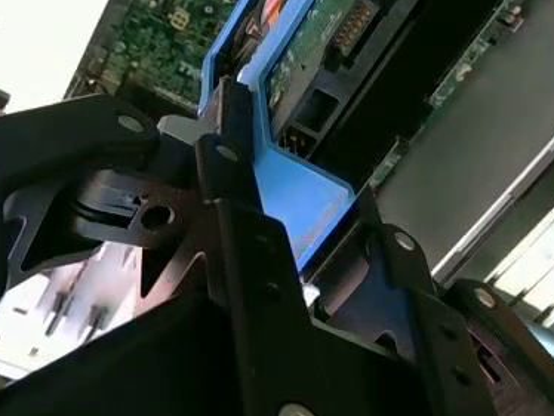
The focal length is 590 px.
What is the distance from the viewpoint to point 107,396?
67mm

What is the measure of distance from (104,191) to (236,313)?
3.9 centimetres

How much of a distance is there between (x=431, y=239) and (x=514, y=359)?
27.3 centimetres

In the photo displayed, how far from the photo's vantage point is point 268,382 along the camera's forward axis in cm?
7.2

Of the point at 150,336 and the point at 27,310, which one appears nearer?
the point at 150,336

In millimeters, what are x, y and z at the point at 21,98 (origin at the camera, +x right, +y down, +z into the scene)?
(-128, -55, 284)

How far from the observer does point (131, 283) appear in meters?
0.543

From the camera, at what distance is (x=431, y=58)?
135 millimetres

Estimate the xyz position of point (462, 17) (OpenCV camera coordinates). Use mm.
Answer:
(41, -42, 130)

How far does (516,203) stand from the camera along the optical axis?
33.1 centimetres

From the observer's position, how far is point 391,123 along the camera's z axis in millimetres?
142

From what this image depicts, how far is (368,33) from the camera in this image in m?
0.133

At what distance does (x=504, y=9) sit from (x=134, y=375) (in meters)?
0.424

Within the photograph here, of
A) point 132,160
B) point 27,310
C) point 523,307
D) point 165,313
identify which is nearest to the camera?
point 165,313

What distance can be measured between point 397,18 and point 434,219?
274mm

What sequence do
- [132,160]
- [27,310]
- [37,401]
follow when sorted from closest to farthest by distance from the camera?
[37,401] < [132,160] < [27,310]

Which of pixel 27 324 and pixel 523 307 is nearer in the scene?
pixel 27 324

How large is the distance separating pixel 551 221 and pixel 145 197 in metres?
0.533

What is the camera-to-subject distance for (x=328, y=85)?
138 millimetres

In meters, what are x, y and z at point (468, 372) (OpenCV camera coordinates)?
(0.030, 0.026, 0.095)

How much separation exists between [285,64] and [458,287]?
0.239ft

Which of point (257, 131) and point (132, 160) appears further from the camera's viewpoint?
point (257, 131)

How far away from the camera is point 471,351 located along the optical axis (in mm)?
100
